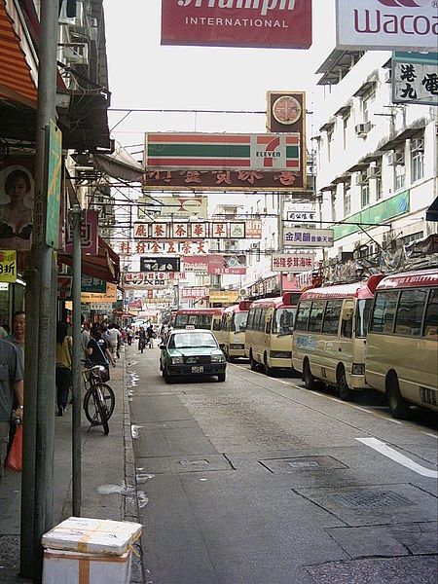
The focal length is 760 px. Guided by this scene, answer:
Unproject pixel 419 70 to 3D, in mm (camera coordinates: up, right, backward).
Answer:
(2370, 2151, -8133)

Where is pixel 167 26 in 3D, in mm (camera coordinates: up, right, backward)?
(2163, -417, -6195)

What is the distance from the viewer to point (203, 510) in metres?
7.27

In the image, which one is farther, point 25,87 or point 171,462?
point 171,462

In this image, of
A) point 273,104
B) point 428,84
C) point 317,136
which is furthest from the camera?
point 317,136

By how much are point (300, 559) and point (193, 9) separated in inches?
175

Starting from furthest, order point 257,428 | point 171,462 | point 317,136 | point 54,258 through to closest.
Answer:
1. point 317,136
2. point 257,428
3. point 171,462
4. point 54,258

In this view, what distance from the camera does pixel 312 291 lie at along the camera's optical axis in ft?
65.0

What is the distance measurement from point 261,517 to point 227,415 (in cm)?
740

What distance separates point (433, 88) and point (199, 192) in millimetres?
10298

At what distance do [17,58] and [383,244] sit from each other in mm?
24798

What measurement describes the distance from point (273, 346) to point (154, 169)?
859 centimetres

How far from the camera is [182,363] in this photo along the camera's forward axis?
21469 millimetres

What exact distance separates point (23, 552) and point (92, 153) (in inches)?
188

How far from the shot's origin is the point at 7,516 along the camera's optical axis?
6.75 m

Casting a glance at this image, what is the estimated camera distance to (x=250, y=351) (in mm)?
28906

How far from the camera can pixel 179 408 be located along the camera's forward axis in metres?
15.7

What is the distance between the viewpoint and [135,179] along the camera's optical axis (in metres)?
9.51

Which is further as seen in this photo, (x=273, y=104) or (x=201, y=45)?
(x=273, y=104)

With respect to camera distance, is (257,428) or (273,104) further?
(273,104)

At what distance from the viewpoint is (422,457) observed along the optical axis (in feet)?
30.8

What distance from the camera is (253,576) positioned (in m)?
5.39

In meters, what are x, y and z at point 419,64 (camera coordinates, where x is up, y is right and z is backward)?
(2.26, 2.00, -7.56)
